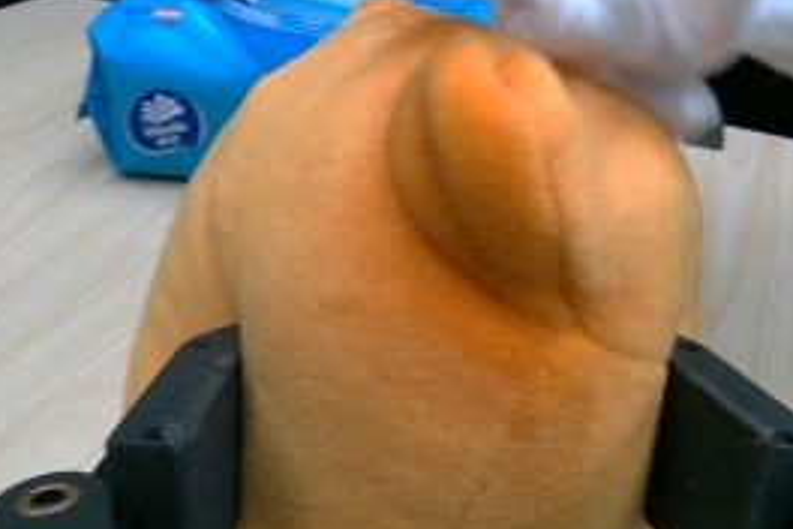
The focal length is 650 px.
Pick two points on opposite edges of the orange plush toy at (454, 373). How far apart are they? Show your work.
True span ≈ 8.1 cm
Edge pixels: (145, 311), (655, 414)
Apparent span = √((655 − 145)² + (414 − 311)²) = 520 px
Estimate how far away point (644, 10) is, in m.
0.08
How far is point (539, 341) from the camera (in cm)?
7.5
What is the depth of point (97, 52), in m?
0.28
